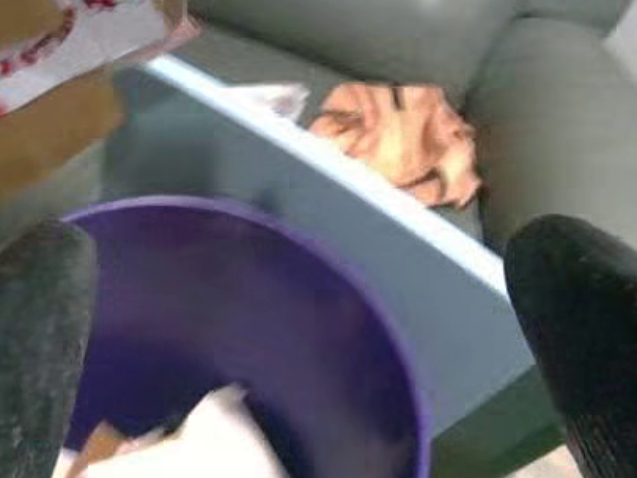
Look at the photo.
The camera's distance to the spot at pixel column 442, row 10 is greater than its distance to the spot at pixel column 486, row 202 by 14.7 centimetres.
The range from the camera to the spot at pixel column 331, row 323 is 48.3 centimetres.
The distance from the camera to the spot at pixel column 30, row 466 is 7.1 centimetres.
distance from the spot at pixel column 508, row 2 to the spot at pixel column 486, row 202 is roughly 37.1 centimetres
